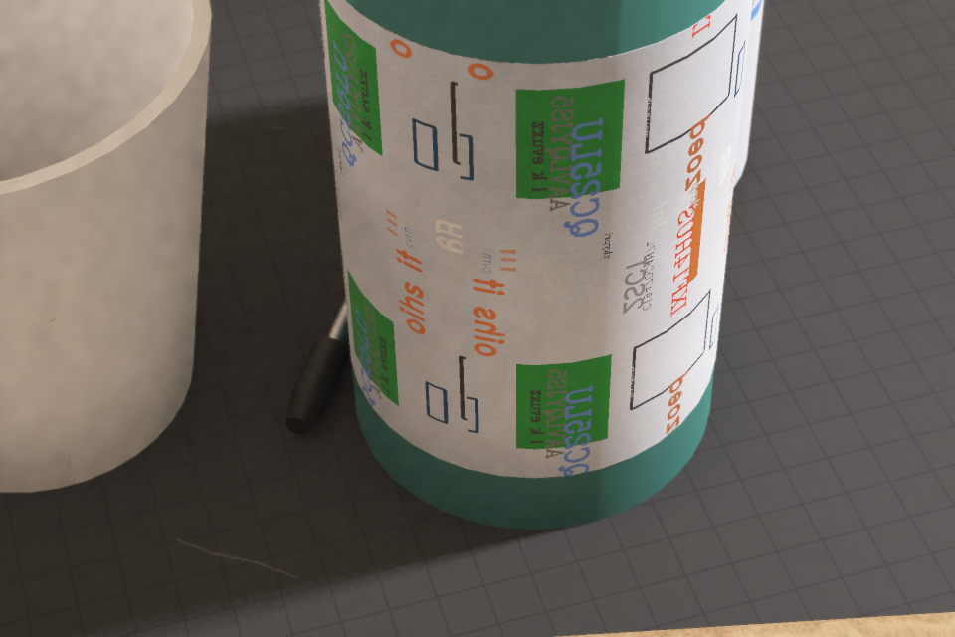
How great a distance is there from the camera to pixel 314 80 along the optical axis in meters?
0.462

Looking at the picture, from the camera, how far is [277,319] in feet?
1.344

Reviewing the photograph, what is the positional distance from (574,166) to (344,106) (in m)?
0.040

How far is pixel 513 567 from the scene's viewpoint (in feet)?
1.200

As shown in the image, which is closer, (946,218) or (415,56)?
(415,56)

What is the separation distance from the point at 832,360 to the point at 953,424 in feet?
0.089

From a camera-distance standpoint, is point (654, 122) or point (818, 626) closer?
point (654, 122)

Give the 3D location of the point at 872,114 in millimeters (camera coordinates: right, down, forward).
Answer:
(88, -45, 451)

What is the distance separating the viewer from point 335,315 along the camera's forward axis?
410 mm

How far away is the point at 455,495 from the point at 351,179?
0.223ft

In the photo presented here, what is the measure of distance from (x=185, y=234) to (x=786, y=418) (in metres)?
0.120

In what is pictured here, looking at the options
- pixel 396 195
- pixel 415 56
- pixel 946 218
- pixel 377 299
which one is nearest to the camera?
pixel 415 56

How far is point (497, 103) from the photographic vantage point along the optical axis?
0.299m

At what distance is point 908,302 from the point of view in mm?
410

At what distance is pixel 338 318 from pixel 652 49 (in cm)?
12.4

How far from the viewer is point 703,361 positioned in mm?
366

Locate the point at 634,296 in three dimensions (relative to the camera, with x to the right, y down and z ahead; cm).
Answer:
(2.6, -0.4, 33.3)

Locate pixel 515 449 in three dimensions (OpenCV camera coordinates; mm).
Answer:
(7, 23, 356)

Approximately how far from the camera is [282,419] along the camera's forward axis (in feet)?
1.283

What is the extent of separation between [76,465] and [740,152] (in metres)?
0.150

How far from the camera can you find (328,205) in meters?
0.433

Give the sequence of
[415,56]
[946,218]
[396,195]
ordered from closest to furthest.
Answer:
1. [415,56]
2. [396,195]
3. [946,218]
